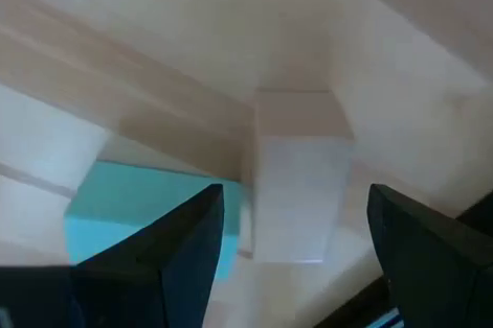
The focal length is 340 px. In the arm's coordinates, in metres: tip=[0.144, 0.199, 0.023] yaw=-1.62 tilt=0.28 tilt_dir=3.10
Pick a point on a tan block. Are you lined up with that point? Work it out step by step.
Tan block: at (298, 192)
Spot straight below the gripper: (298, 200)
Error right in the picture ≈ 0.000 m
Error up in the picture ≈ 0.010 m
Picture right, in the arm's axes = (cos(yaw), sin(yaw)) = (cos(-1.62), sin(-1.62)) = (-0.049, -0.999)
Picture up, in the arm's axes = (-sin(yaw), cos(yaw)) = (0.999, -0.049)
Move = error right × picture right + error up × picture up = 0.000 × (-0.049, -0.999) + 0.010 × (0.999, -0.049) = (0.010, 0.000) m
Target = tip + move = (0.144, 0.199) + (0.010, 0.000) = (0.154, 0.199) m
Length of the move = √(0.010² + 0.000²) = 0.010 m
Lined up (within 0.02 m)? 0.010 < 0.02, so yes
